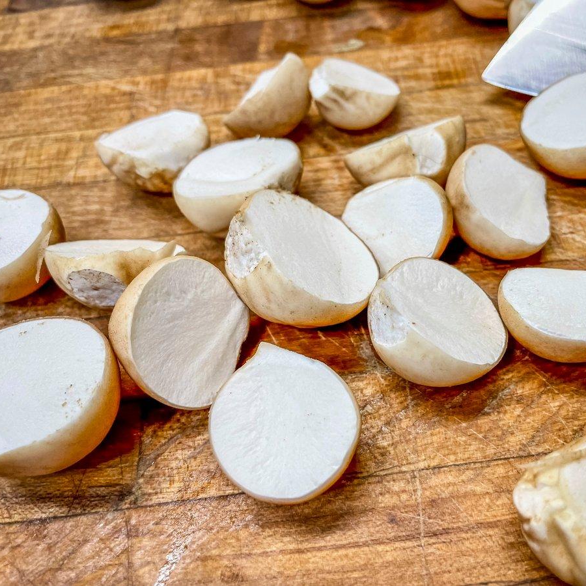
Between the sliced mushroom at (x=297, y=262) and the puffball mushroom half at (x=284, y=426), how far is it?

From the puffball mushroom half at (x=284, y=426) to the sliced mushroom at (x=297, y=262) it is 4.8 cm.

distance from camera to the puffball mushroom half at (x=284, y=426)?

Relative to the camera, the puffball mushroom half at (x=284, y=426) sits at a depth of 24.6 cm.

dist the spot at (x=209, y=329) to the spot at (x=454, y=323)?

From the spot at (x=209, y=329) to the spot at (x=454, y=323) it is 6.8 cm.

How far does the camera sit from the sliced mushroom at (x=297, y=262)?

The scene depth at the sliced mushroom at (x=297, y=262) is 26.9 cm.

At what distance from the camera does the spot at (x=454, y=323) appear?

The spot at (x=454, y=323) lies at roughly 26.3 cm from the camera.

